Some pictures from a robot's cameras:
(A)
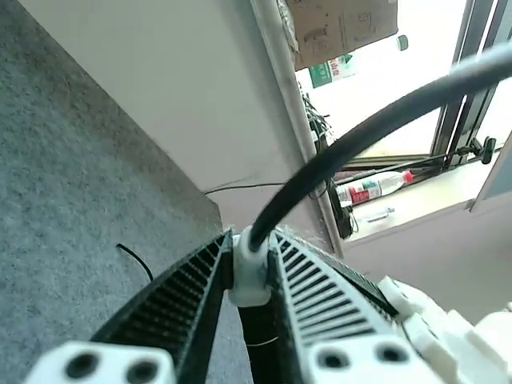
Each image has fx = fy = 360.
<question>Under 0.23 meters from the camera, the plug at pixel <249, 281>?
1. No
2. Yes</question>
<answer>2. Yes</answer>
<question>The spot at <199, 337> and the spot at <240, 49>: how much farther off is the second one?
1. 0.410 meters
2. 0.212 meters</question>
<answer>1. 0.410 meters</answer>
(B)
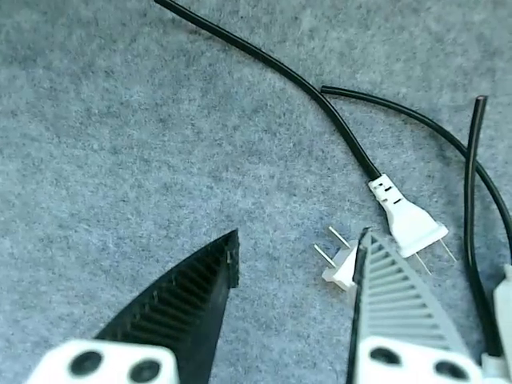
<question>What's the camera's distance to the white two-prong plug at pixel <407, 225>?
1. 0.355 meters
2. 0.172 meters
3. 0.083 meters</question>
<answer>2. 0.172 meters</answer>
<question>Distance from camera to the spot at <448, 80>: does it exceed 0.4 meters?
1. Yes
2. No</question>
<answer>2. No</answer>
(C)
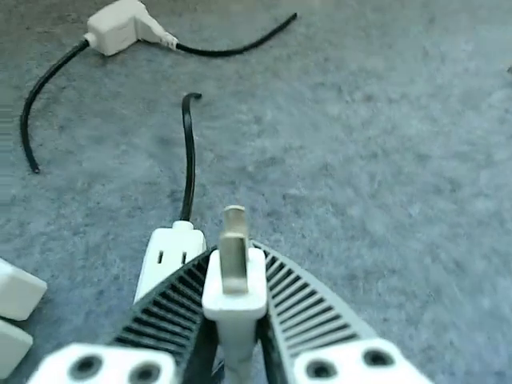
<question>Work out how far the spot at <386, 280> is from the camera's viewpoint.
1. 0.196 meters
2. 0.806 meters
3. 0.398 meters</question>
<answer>1. 0.196 meters</answer>
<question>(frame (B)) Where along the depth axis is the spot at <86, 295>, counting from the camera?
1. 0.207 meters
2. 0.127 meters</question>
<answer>1. 0.207 meters</answer>
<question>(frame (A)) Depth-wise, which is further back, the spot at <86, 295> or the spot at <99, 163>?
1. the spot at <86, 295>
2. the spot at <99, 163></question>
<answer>2. the spot at <99, 163></answer>
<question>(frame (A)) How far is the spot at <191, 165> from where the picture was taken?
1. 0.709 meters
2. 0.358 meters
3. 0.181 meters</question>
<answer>1. 0.709 meters</answer>
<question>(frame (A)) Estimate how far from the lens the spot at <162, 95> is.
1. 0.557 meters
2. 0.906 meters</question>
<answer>1. 0.557 meters</answer>
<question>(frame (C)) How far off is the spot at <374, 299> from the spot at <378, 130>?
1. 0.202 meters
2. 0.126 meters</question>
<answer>2. 0.126 meters</answer>
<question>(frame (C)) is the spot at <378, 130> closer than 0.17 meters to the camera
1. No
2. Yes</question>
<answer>1. No</answer>
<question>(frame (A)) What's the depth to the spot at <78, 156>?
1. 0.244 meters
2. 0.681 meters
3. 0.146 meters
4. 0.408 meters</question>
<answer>4. 0.408 meters</answer>
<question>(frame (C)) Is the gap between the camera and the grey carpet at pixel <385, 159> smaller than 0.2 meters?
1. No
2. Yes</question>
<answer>1. No</answer>
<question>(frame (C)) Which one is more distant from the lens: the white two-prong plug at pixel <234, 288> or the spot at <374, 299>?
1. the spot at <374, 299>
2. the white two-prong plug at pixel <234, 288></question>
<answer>1. the spot at <374, 299></answer>
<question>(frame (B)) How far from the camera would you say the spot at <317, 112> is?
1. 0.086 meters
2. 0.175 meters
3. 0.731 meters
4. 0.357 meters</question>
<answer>2. 0.175 meters</answer>
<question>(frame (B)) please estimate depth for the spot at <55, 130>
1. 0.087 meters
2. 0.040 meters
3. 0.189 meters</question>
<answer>3. 0.189 meters</answer>
